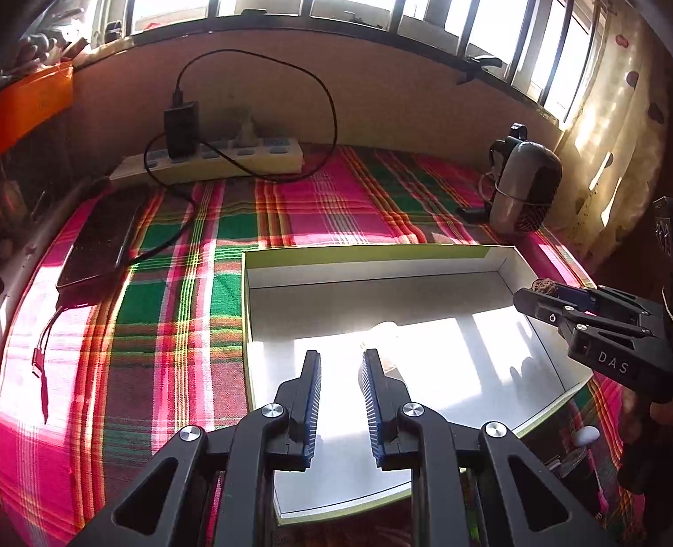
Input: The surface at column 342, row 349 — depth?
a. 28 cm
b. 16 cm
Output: b
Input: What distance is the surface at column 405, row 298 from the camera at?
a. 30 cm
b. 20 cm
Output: b
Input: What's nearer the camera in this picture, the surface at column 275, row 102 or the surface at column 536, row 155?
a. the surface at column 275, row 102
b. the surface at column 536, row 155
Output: b
